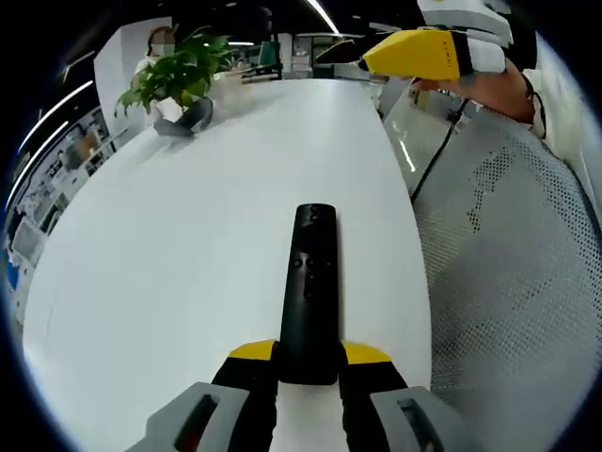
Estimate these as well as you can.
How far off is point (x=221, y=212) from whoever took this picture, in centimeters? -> Around 20.8 cm.
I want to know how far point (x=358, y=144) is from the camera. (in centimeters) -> Around 30.7 cm.
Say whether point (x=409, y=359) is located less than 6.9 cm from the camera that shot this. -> No.
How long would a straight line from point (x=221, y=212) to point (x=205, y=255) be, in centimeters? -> Around 5.9 cm.
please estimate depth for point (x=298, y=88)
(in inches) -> Around 28.8 in.
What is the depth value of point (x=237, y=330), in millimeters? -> Around 132 mm.
